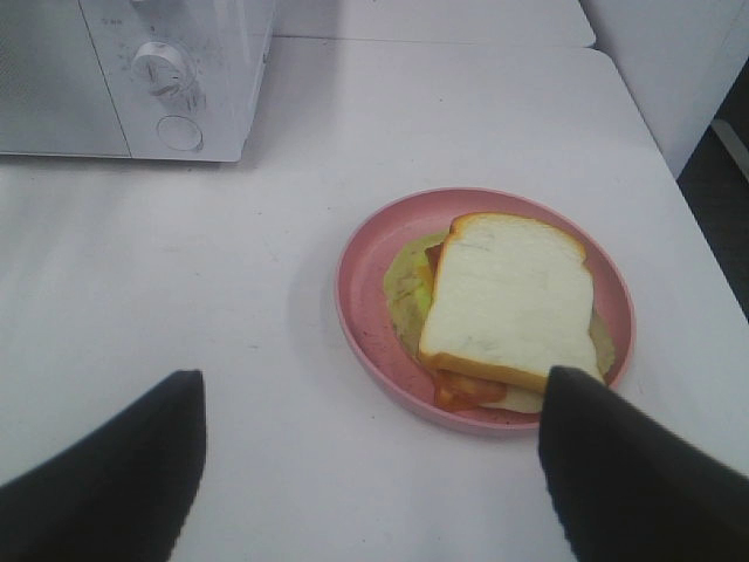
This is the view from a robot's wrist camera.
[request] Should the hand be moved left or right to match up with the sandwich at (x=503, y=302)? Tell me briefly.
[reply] Relative to my fingers, the sandwich at (x=503, y=302) is on my right.
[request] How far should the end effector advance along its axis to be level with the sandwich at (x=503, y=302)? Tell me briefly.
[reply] The along-axis distance from the fingertips to the sandwich at (x=503, y=302) works out to 24 cm.
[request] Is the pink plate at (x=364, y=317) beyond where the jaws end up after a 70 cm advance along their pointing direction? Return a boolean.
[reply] False
